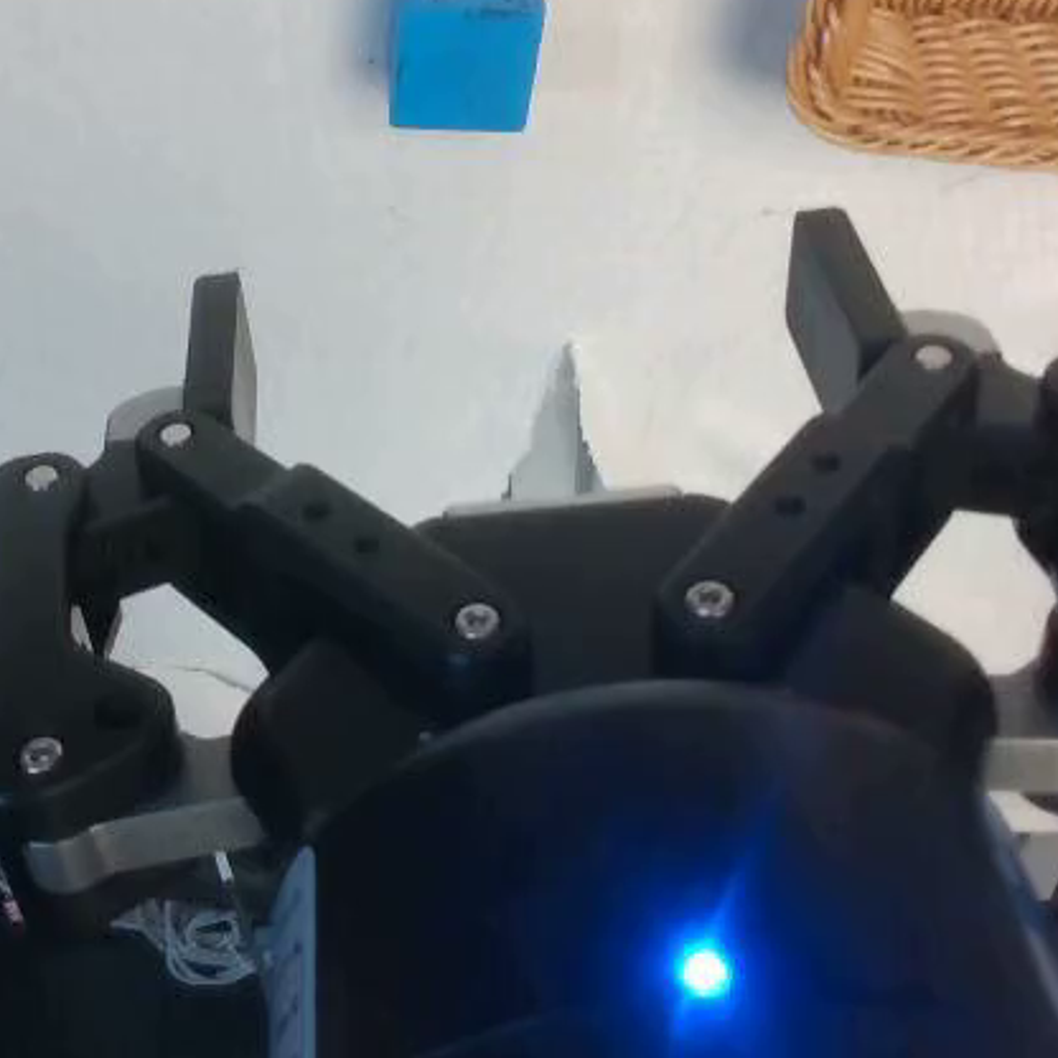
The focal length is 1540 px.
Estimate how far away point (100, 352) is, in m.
0.70
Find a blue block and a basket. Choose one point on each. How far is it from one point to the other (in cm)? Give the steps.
Blue block: pixel (466, 26), depth ≈ 52.5 cm
Basket: pixel (972, 16), depth ≈ 56.0 cm
Difference in the image plane ≈ 18.6 cm
Depth difference = 56.0 - 52.5 = 3.5 cm
Straight-line distance = √(difference in the image plane² + depth difference²) = √(18.6² + 3.5²) = 18.9 cm
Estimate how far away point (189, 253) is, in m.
0.66
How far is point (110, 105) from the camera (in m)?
0.61
